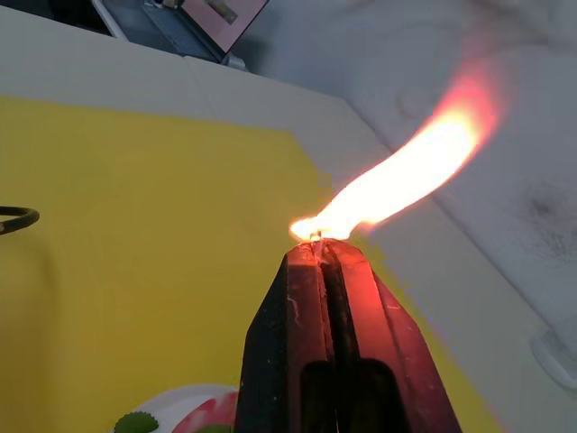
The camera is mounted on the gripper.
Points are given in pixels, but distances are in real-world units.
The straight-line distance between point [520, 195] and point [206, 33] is 0.962 meters.
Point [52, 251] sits 0.228 meters from the camera.
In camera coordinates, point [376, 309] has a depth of 0.068 meters.
